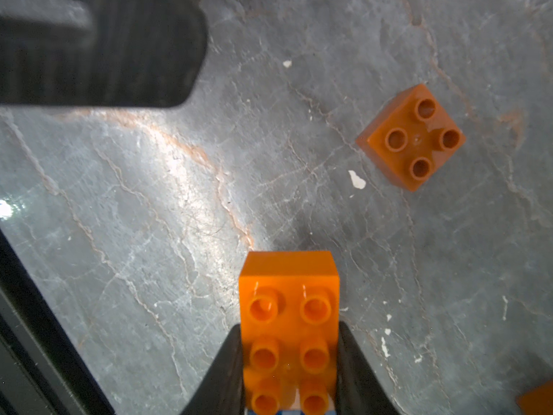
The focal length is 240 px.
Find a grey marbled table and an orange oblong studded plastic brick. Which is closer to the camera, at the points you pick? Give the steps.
Grey marbled table: at (493, 261), depth ≈ 13.9 cm
Orange oblong studded plastic brick: at (288, 300), depth ≈ 7.7 cm
Depths: 7.7 < 13.9
Answer: orange oblong studded plastic brick
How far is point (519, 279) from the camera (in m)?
0.141
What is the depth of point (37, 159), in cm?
12.5
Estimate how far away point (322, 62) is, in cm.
11.8
